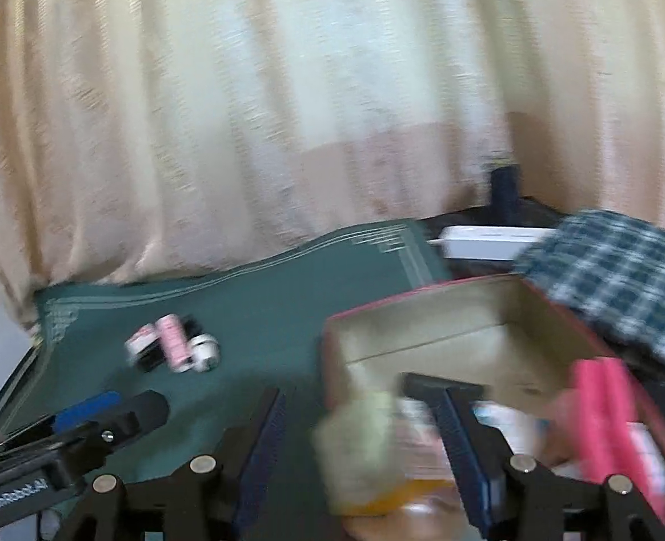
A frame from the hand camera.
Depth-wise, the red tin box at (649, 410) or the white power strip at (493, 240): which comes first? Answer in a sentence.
Of the red tin box at (649, 410) and the white power strip at (493, 240), the one in front from the camera's view is the red tin box.
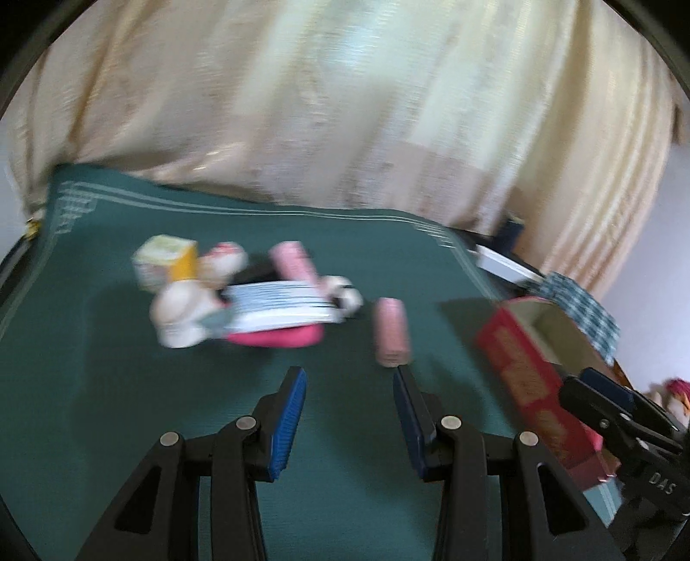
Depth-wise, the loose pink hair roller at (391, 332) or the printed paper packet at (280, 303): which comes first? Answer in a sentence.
Of the loose pink hair roller at (391, 332) and the printed paper packet at (280, 303), the one in front from the camera's view is the printed paper packet.
